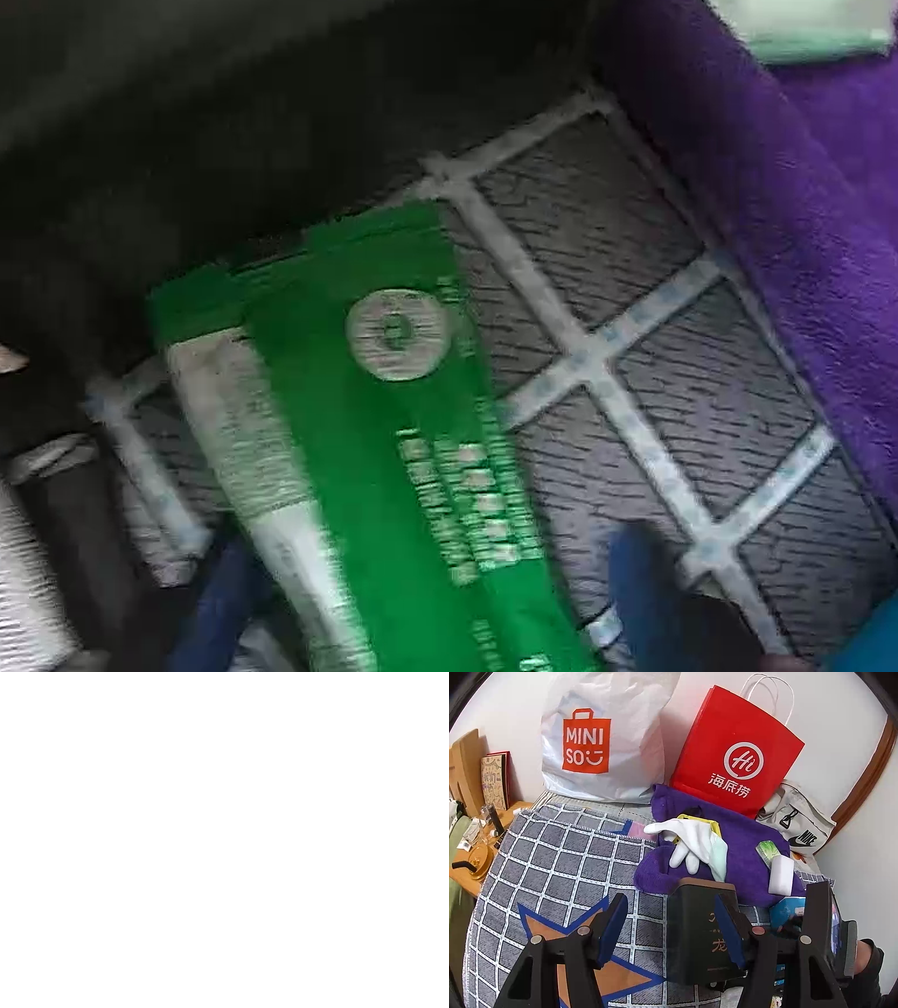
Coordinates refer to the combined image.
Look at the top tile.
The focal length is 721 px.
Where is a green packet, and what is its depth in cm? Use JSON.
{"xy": [422, 546], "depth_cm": 11.5}
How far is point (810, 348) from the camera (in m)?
0.120
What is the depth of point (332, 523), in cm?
11.1
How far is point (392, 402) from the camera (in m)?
0.121
